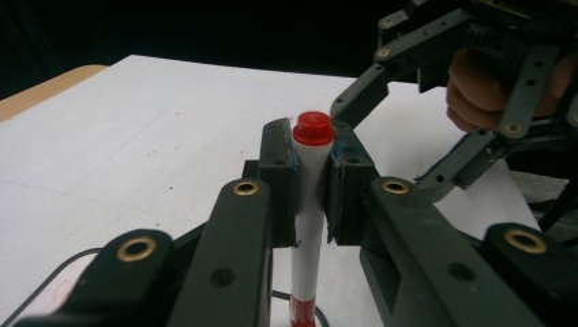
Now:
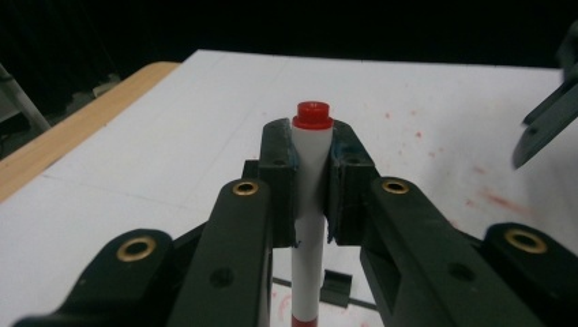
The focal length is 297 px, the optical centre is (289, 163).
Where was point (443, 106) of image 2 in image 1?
hidden
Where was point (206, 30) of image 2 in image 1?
[155, 40]
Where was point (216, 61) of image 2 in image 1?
[145, 66]
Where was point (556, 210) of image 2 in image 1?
hidden
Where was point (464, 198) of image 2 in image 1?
hidden
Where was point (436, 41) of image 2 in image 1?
[364, 61]
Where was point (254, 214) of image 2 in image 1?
on the gripper
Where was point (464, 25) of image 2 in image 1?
hidden
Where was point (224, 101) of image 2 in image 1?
[141, 102]
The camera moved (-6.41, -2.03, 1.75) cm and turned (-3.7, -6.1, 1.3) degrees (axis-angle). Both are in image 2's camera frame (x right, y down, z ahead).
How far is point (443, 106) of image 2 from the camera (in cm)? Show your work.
Match in image 1: hidden, so can't triangulate
Depth ≈ 30.2 cm
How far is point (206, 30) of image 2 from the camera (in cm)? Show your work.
Match in image 1: (155, 40)
Lens distortion: small
Without the rotation = (155, 40) rotated by (3.7, 6.1, -1.3) degrees = (185, 25)
Shift in x = 185 - 206 = -21 px
Pixels from centre = 185 - 289 = -104 px
Depth = (focal length × move right - pixels from centre × move ahead) / shift = (297 × (-6.41) - (-104) × 1.75) / (-21) = (-1903.77 - (-182)) / (-21) = -1721.77 / (-21) = 82.0 cm
